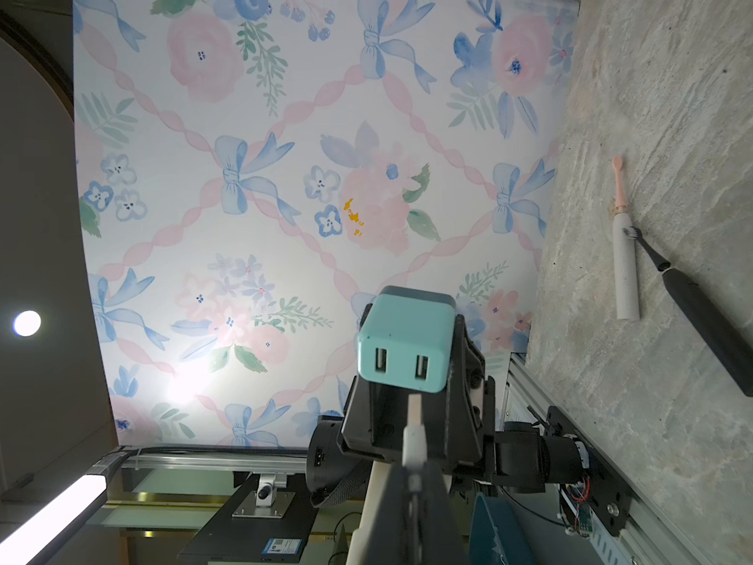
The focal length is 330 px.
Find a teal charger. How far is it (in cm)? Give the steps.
Pixel: (405, 336)
Opposite edges: (398, 386), (413, 289)
Apparent size = sqrt((413 - 398)**2 + (386 - 289)**2) = 98 px
Real size ~ 4.2 cm
Distance = focal length * real size / apparent size = 330 * 4.2 / 98 = 14.1 cm
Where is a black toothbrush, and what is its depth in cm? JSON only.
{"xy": [746, 367], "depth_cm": 27.3}
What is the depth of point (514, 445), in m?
0.460
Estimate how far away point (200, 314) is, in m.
0.699
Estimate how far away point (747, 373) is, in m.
0.271
